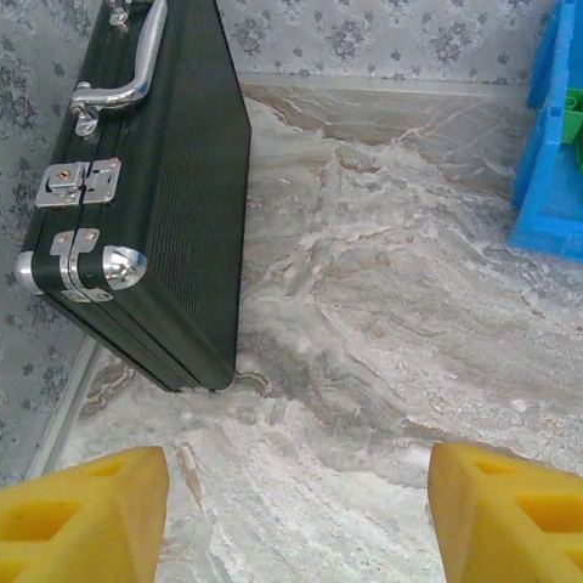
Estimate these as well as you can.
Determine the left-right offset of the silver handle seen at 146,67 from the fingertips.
left: 8.4 cm
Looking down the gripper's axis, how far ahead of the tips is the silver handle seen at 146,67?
22.5 cm
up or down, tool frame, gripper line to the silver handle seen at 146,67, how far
up: 7.1 cm
